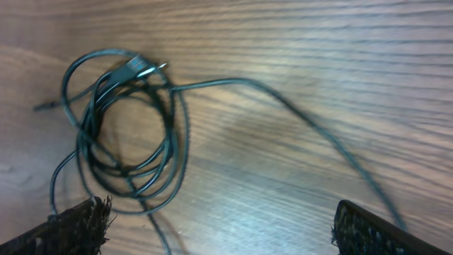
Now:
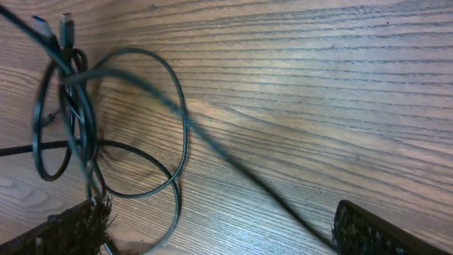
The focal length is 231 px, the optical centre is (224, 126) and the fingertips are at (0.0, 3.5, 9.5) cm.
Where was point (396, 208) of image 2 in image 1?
[407, 195]
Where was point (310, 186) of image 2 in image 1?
[319, 172]
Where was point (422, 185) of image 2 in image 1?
[436, 172]
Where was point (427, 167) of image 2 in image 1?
[441, 153]
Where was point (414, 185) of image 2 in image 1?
[427, 172]
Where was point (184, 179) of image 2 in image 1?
[188, 164]
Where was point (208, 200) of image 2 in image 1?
[212, 186]
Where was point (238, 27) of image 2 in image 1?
[247, 5]
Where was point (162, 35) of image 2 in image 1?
[166, 12]
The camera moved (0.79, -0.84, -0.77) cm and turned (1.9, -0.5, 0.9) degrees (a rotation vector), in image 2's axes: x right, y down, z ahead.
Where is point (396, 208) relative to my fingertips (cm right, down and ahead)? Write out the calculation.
In image 1: (407, 195)
Lens distortion: small
Without the rotation = (407, 195) rotated by (-1.9, 0.5, -0.9) degrees = (413, 201)
Parallax in x = 413 - 396 = 17 px
Pixels from centre = 413 - 224 = 189 px
Depth = (focal length * move right - pixels from centre * move ahead) / parallax = (231 * 0.79 - 189 * (-0.77)) / 17 = (182.49 - (-145.53)) / 17 = 328.02 / 17 = 19.3 cm
Right of the camera ≈ 14.6 cm
Down from the camera ≈ 7.0 cm
From the fingertips = (right, down, depth) - fingertips = (14.6, 7.0, 19.3) - (0.0, 3.5, 9.5) = (14.6, 3.5, 9.8) cm
Between the fingers? no
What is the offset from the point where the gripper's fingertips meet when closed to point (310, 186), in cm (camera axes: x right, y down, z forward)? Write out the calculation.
In image 1: (319, 172)
Lens distortion: small
Without the rotation = (319, 172) rotated by (-1.9, 0.5, -0.9) degrees = (323, 179)
Parallax in x = 323 - 310 = 13 px
Pixels from centre = 323 - 224 = 99 px
Depth = (focal length * move right - pixels from centre * move ahead) / parallax = (231 * 0.79 - 99 * (-0.77)) / 13 = (182.49 - (-76.23)) / 13 = 258.72 / 13 = 19.9 cm
Right of the camera = (x - centre x) * depth / focal length = (310 - 224) * 19.9 / 231 = 7.4 cm
Down from the camera = (y - centre y) * depth / focal length = (186 - 126) * 19.9 / 231 = 5.2 cm
From the fingertips = (right, down, depth) - fingertips = (7.4, 5.2, 19.9) - (0.0, 3.5, 9.5) = (7.4, 1.7, 10.4) cm
Between the fingers? no
